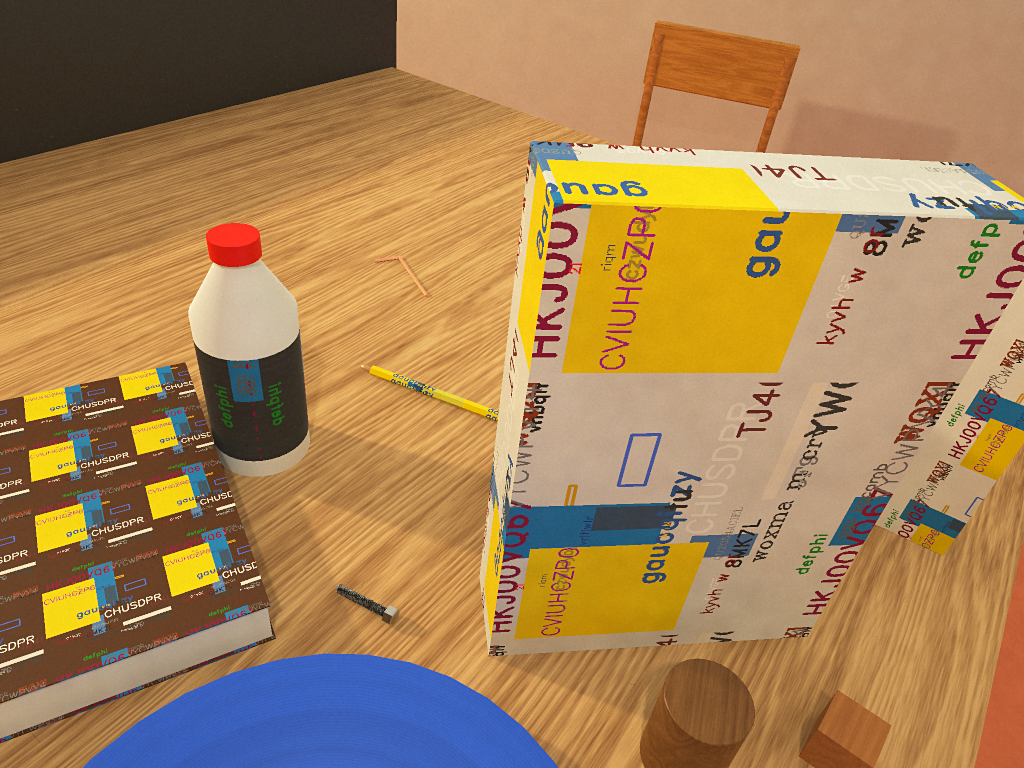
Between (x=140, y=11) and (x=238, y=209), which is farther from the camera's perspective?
(x=140, y=11)

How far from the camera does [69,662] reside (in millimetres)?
367

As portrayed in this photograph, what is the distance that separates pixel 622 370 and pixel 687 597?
174 mm

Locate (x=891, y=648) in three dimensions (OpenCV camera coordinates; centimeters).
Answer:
(23.4, 16.3, 45.9)

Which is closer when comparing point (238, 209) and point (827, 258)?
point (827, 258)

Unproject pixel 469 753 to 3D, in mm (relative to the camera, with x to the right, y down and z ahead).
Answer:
(-21, 184, 371)

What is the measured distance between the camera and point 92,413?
19.86 inches

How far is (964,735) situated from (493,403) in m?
0.374

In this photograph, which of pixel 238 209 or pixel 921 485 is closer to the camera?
pixel 921 485

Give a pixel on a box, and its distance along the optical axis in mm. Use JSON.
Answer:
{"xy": [722, 382], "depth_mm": 316}

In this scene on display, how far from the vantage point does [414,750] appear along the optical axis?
0.373 meters

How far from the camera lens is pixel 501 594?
0.391 m

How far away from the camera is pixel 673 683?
363mm

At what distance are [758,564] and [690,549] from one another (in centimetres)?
4.5

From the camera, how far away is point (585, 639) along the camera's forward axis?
1.407 ft

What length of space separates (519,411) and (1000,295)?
0.204m

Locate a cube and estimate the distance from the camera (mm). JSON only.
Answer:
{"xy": [845, 736], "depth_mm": 380}

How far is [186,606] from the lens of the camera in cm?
39.8

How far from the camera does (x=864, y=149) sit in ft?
9.082
